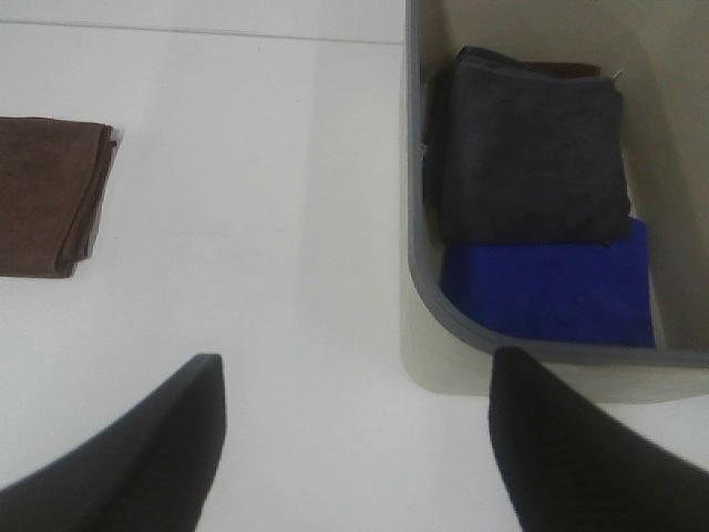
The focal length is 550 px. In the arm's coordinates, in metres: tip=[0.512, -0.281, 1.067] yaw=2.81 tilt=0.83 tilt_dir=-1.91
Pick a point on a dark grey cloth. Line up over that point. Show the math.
Dark grey cloth: pixel (527, 156)
Spot straight below the gripper: (340, 486)
Offset right in the image ~ 0.160 m
Offset up in the image ~ 0.259 m
Image right, in the arm's axes = (cos(yaw), sin(yaw)) = (cos(2.81), sin(2.81)) = (-0.946, 0.326)
Image up, in the arm's axes = (-sin(yaw), cos(yaw)) = (-0.326, -0.946)
Move = offset right * image right + offset up * image up = 0.160 * (-0.946, 0.326) + 0.259 * (-0.326, -0.946) = (-0.236, -0.193) m
Goal = tip + move = (0.512, -0.281) + (-0.236, -0.193) = (0.276, -0.474) m
Distance to move = sqrt((-0.236)**2 + (-0.193)**2) = 0.305 m
Lined up before the move (within 0.02 m)? 0.305 >= 0.02, so no
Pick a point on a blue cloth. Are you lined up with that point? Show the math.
Blue cloth: pixel (547, 284)
Spot straight below the gripper: (340, 486)
Offset right in the image ~ 0.165 m
Offset up in the image ~ 0.147 m
Image right, in the arm's axes = (cos(yaw), sin(yaw)) = (cos(2.81), sin(2.81)) = (-0.946, 0.326)
Image up, in the arm's axes = (-sin(yaw), cos(yaw)) = (-0.326, -0.946)
Move = offset right * image right + offset up * image up = 0.165 * (-0.946, 0.326) + 0.147 * (-0.326, -0.946) = (-0.204, -0.085) m
Goal = tip + move = (0.512, -0.281) + (-0.204, -0.085) = (0.308, -0.366) m
Distance to move = sqrt((-0.204)**2 + (-0.085)**2) = 0.221 m
Lined up (within 0.02 m)? 0.221 >= 0.02, so no
